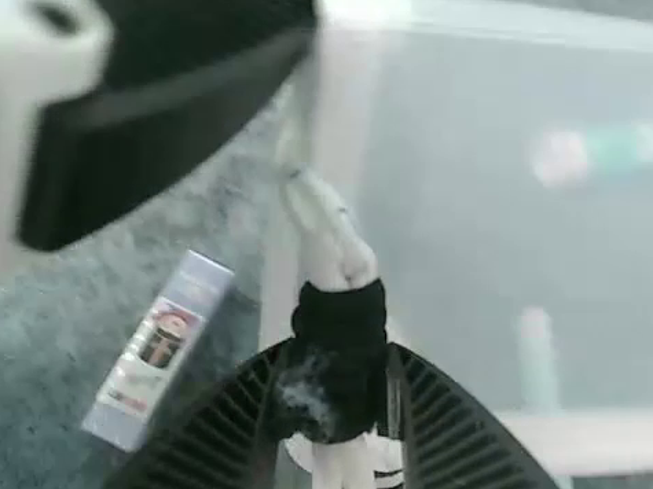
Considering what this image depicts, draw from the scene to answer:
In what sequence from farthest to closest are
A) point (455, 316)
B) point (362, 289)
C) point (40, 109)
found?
1. point (455, 316)
2. point (362, 289)
3. point (40, 109)

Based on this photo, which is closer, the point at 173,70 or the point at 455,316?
the point at 173,70

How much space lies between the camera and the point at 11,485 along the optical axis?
188 mm

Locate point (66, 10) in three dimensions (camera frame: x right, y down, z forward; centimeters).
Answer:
(-2.6, -2.4, 6.5)

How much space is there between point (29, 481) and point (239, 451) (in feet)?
0.41

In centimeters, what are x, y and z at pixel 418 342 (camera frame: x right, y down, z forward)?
(2.8, 3.0, 18.8)

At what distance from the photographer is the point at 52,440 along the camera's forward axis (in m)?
0.19

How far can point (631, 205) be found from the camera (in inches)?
7.77

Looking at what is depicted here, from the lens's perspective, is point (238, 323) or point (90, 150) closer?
point (90, 150)

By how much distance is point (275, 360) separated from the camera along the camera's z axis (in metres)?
0.12

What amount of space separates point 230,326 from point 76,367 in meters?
0.05

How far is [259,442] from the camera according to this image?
100 mm

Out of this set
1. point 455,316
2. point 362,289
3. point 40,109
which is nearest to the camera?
point 40,109

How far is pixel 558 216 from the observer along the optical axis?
7.63 inches

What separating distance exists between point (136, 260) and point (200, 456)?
13.0cm

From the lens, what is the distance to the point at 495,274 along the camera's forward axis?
190mm

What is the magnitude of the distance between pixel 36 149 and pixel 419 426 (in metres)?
0.07

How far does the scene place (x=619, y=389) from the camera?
0.20 meters

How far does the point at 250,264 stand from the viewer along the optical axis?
0.21m

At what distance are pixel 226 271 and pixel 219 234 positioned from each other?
1.9 cm

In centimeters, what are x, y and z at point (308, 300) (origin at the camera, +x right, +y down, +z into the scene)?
(-0.3, 1.1, 11.9)

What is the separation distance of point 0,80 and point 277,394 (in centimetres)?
6.9

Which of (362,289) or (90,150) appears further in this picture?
(362,289)
